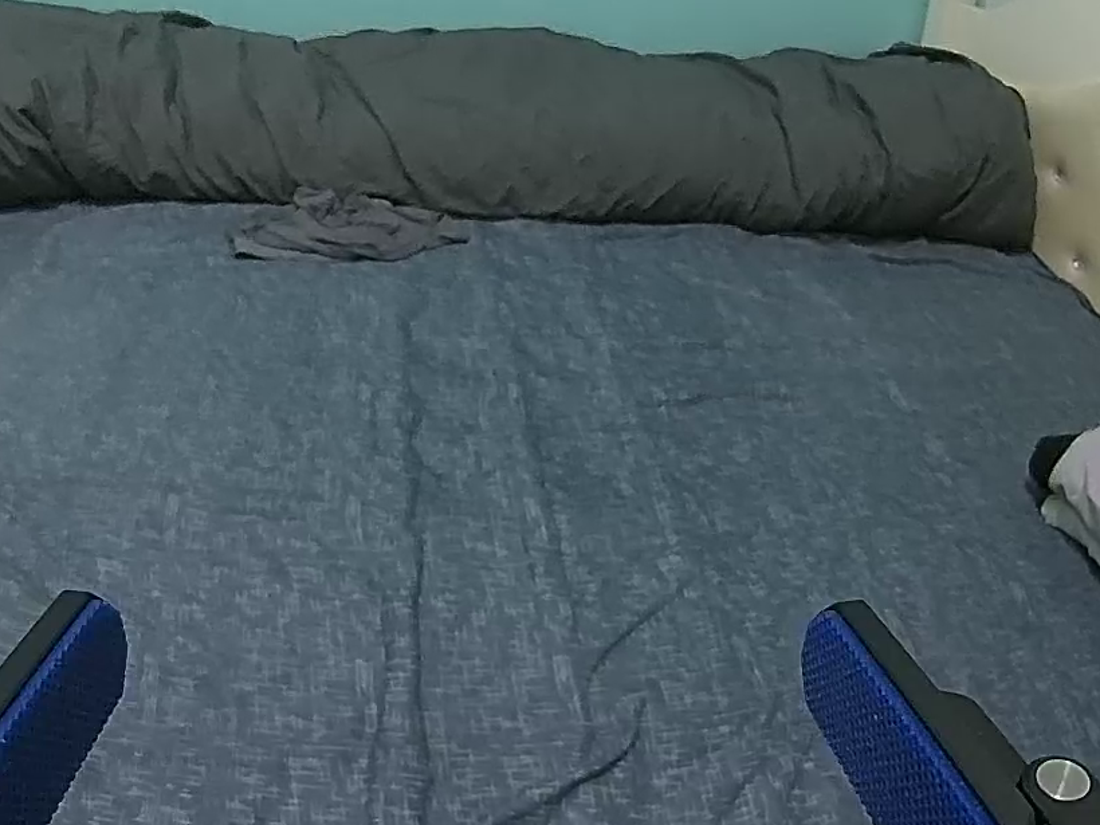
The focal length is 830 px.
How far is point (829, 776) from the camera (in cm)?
44.7
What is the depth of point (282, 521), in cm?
59.7
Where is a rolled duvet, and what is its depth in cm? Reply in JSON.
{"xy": [433, 138], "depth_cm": 100.9}
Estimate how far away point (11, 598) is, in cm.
49.5
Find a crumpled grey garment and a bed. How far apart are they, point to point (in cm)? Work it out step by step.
Crumpled grey garment: at (346, 230), depth ≈ 96.4 cm
Bed: at (459, 458), depth ≈ 67.6 cm
Difference across the image ≈ 26.6 cm
Depth difference = 96.4 - 67.6 = 28.8 cm
Total distance = √(difference across the image² + depth difference²) = √(26.6² + 28.8²) = 39.2 cm
